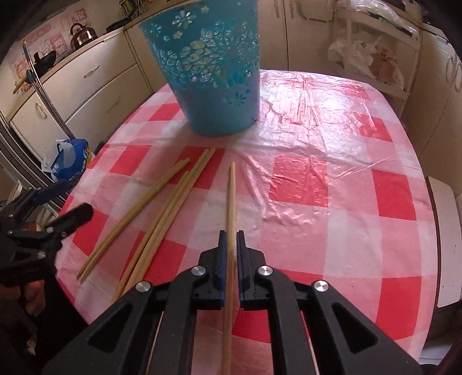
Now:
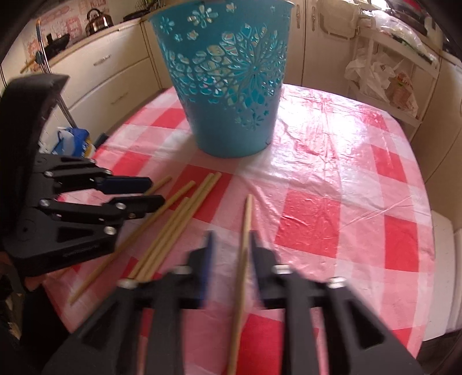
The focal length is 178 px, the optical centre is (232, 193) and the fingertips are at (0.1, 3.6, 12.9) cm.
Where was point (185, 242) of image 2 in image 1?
[188, 207]
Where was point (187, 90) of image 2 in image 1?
[178, 80]
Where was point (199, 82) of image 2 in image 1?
[187, 71]
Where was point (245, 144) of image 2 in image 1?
[233, 121]
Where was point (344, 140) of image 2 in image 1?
[326, 110]
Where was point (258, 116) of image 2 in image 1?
[241, 95]
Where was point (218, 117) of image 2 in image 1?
[207, 100]
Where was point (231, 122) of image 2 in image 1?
[218, 102]
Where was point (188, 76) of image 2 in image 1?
[178, 68]
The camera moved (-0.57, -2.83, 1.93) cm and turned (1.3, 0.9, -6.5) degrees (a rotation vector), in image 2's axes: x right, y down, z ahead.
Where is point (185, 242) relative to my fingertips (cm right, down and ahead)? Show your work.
Match in image 1: (188, 207)
Lens distortion: small
With the camera's turn undone = (188, 207) rotated by (-1.3, -0.9, 6.5) degrees = (183, 206)
Shift in y = 206 - 242 = -36 px
Pixels from centre = 206 - 193 = 13 px
Depth = (focal length * move down - pixels from centre * move ahead) / shift = (178 * (-2.83) - 13 * 1.93) / (-36) = (-503.74 - 25.09) / (-36) = -528.83 / (-36) = 14.7 cm
Right of the camera ≈ -4.1 cm
Down from the camera ≈ 4.3 cm
Offset = (right, down, depth) - fingertips = (-4.1, 4.3, 14.7) - (0.1, 3.6, 12.9) = (-4.2, 0.7, 1.8) cm
Is that point where the fingertips would close? no
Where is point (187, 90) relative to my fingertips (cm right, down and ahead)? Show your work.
Match in image 1: (178, 80)
Lens distortion: too large to triangulate
Depth ≈ 12.9 cm
Right of the camera ≈ -3.8 cm
Down from the camera ≈ -8.7 cm
Offset = (right, down, depth) - fingertips = (-3.8, -8.7, 12.9) - (0.1, 3.6, 12.9) = (-3.9, -12.3, 0.0) cm
Is that point where the fingertips would close? no
